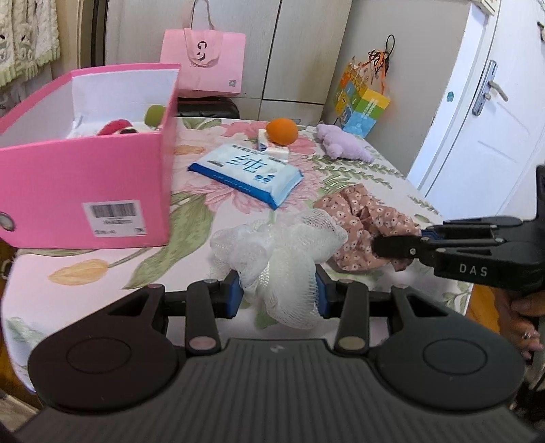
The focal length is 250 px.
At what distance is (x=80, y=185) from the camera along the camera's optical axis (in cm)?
14.3

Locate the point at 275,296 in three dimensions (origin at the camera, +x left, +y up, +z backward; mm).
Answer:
(0, -45, -128)

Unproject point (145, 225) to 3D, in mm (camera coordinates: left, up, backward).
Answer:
(105, -12, -187)

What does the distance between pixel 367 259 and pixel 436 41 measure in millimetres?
789

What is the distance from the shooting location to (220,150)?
1.070 feet

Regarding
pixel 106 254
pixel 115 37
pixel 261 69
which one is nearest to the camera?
pixel 106 254

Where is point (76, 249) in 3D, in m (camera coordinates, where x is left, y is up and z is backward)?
(0.184, -0.036, -0.180)

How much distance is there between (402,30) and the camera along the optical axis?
671mm

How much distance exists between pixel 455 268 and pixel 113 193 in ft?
0.800

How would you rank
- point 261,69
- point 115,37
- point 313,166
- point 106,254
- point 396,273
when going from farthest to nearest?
point 261,69 > point 115,37 > point 313,166 > point 396,273 > point 106,254

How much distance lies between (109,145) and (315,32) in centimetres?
113.8

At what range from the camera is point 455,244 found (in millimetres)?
150

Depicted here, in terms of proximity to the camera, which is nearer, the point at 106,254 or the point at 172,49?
the point at 106,254

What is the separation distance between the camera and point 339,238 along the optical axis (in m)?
0.156

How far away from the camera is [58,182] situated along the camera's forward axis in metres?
0.134

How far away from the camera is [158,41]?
2.448ft

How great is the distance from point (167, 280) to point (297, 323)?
115 millimetres

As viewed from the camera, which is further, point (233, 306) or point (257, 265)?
point (257, 265)

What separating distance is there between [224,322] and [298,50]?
3.739 feet

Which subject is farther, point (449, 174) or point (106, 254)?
point (449, 174)

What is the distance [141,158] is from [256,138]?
0.931 feet

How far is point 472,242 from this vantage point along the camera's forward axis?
5.48 inches

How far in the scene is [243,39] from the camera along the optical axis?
79.5 cm
